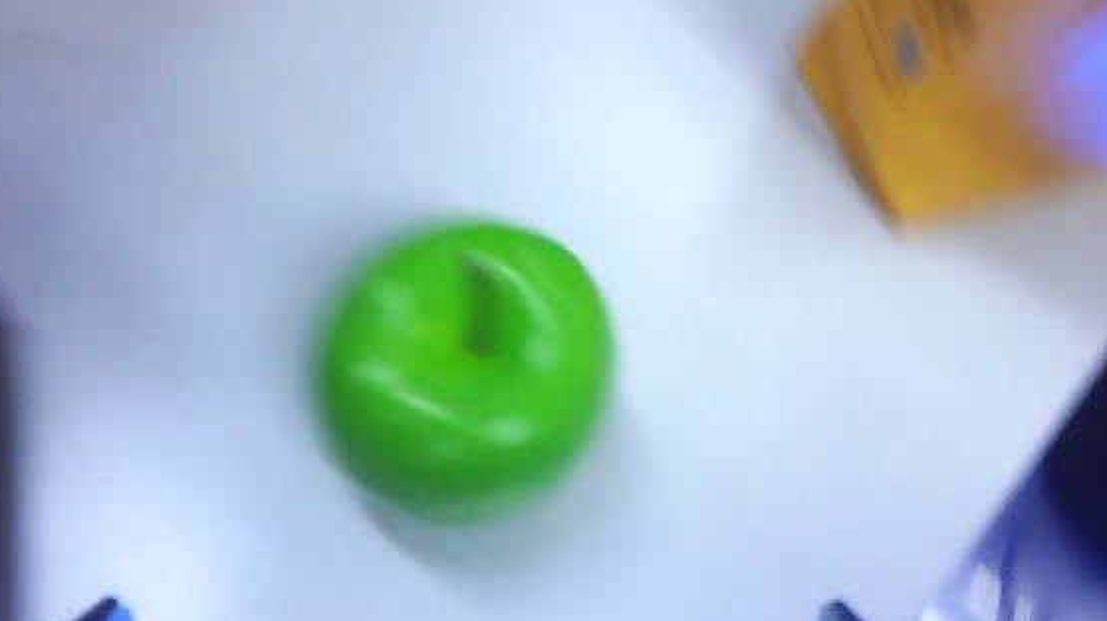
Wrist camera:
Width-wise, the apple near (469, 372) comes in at 8 cm.
